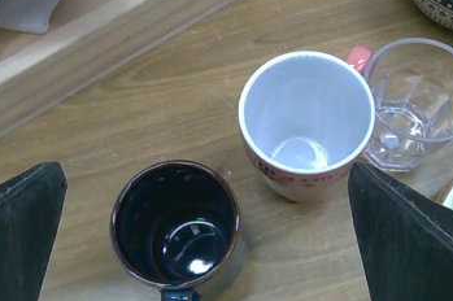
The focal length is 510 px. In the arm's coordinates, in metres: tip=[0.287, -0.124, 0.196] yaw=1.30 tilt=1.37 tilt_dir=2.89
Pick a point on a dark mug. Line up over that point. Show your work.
Dark mug: at (175, 217)
Where the gripper would land: (232, 259)
Gap right in the image ≈ -0.038 m
Gap up in the image ≈ 0.035 m
Image right, in the arm's axes = (cos(yaw), sin(yaw)) = (cos(1.30), sin(1.30)) = (0.267, 0.964)
Image up, in the arm's axes = (-sin(yaw), cos(yaw)) = (-0.964, 0.267)
Move = gap right × image right + gap up × image up = -0.038 × (0.267, 0.964) + 0.035 × (-0.964, 0.267) = (-0.044, -0.027) m
Target = tip + move = (0.287, -0.124) + (-0.044, -0.027) = (0.243, -0.151) m
Length of the move = √((-0.044)² + (-0.027)²) = 0.052 m
Lined up already (within 0.02 m)? 0.052 ≥ 0.02, so no
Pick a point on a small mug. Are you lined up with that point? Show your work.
Small mug: at (305, 107)
Where the gripper would land: (232, 259)
Gap right in the image ≈ 0.042 m
Gap up in the image ≈ 0.093 m
Image right, in the arm's axes = (cos(yaw), sin(yaw)) = (cos(1.30), sin(1.30)) = (0.267, 0.964)
Image up, in the arm's axes = (-sin(yaw), cos(yaw)) = (-0.964, 0.267)
Move = gap right × image right + gap up × image up = 0.042 × (0.267, 0.964) + 0.093 × (-0.964, 0.267) = (-0.078, 0.065) m
Target = tip + move = (0.287, -0.124) + (-0.078, 0.065) = (0.209, -0.059) m
Length of the move = √((-0.078)² + 0.065²) = 0.102 m
Lined up (within 0.02 m)? 0.102 ≥ 0.02, so no
